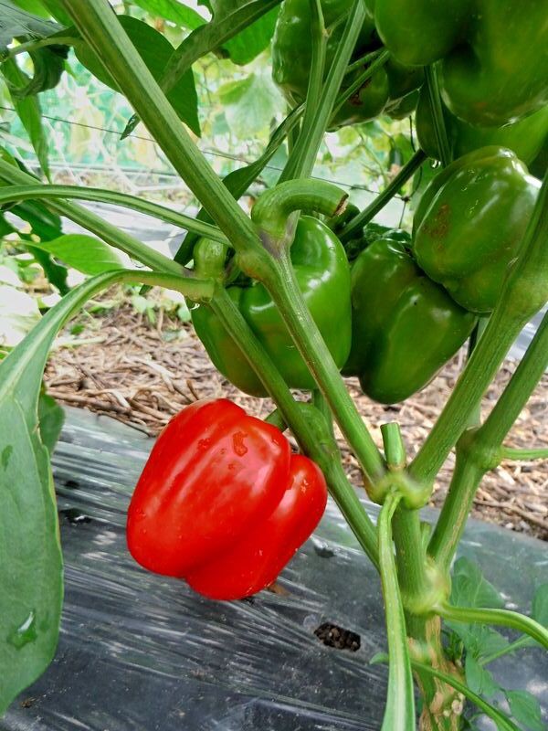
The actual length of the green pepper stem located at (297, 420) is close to 134 mm.
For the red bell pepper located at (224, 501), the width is 80 mm.
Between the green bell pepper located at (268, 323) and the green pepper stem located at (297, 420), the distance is 46 mm.
